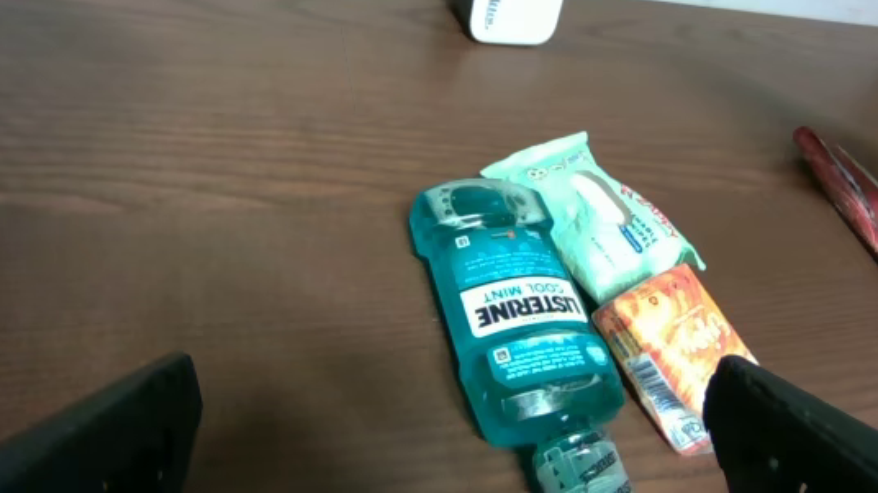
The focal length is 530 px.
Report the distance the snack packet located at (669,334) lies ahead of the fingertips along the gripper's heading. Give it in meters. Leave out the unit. 0.116
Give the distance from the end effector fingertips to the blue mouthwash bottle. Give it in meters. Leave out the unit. 0.127
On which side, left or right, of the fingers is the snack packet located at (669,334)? right
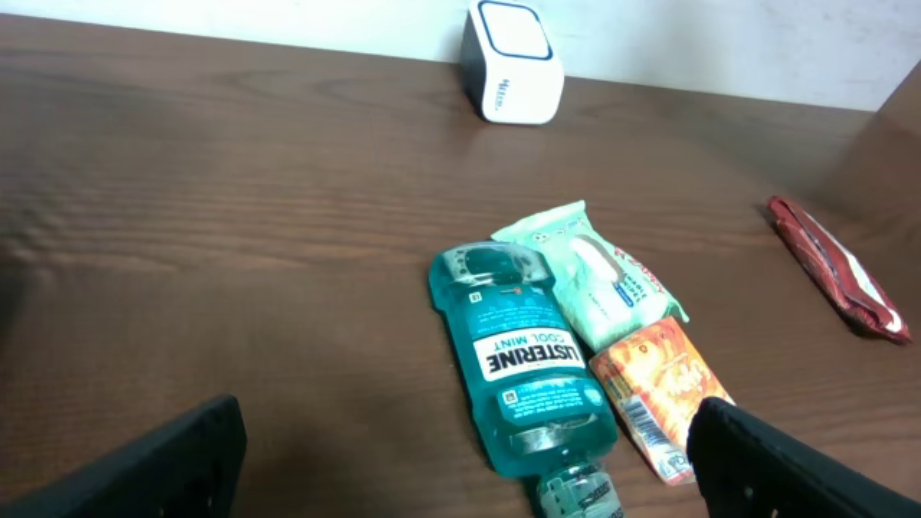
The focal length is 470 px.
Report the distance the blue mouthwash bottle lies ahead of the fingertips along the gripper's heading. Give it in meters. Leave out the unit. 0.089
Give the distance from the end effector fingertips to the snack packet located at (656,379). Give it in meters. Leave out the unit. 0.175
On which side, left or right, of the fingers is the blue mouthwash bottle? right
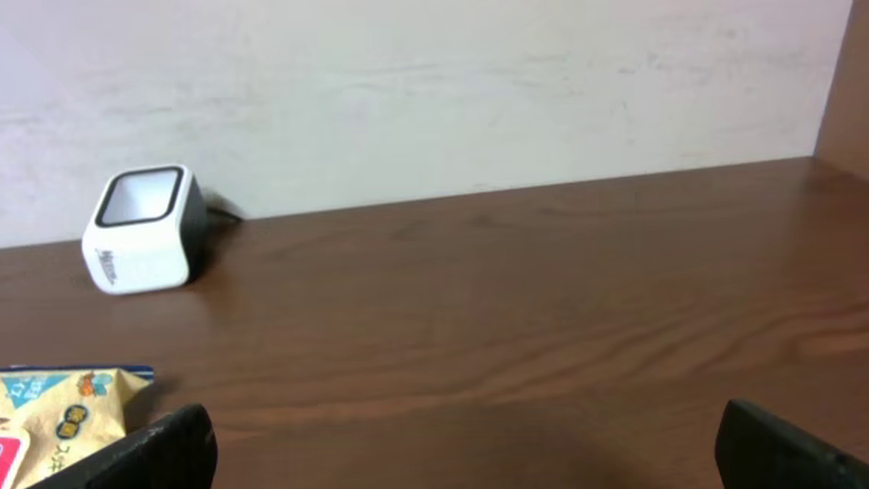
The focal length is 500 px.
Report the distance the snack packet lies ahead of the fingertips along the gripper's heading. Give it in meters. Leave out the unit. 0.149
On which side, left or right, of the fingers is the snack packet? left
